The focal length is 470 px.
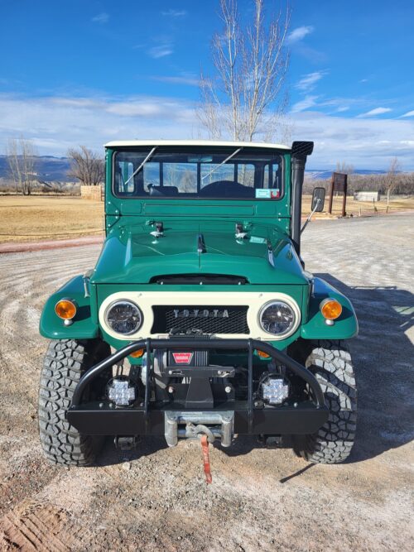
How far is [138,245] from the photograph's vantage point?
339 cm

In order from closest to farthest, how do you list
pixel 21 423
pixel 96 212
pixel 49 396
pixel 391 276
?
pixel 49 396, pixel 21 423, pixel 391 276, pixel 96 212

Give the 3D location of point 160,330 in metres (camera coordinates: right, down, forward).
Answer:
(-0.30, 0.35, 3.00)

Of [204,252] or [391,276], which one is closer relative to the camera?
[204,252]

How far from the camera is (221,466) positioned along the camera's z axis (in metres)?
3.29

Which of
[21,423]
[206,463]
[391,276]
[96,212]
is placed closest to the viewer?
[206,463]

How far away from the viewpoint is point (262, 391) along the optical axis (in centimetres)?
283

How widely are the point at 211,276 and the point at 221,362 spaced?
0.61 meters

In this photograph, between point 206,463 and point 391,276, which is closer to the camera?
point 206,463

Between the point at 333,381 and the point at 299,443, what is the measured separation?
0.67 meters

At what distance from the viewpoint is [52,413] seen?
3.07m

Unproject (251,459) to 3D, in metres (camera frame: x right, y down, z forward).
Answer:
(0.32, 1.31, 3.38)

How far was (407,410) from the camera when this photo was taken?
4.12 metres

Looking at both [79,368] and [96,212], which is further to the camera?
[96,212]

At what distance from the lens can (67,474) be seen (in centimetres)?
318

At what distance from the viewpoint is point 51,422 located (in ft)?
10.1

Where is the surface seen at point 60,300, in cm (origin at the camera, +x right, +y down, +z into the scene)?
(-96, 16, 312)

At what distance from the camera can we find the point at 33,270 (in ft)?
35.1

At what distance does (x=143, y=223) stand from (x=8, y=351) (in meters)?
2.56

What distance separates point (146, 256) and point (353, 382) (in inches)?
62.4

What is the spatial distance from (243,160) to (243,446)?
2444mm

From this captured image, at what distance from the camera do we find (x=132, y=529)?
2674mm

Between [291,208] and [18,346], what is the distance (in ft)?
11.8
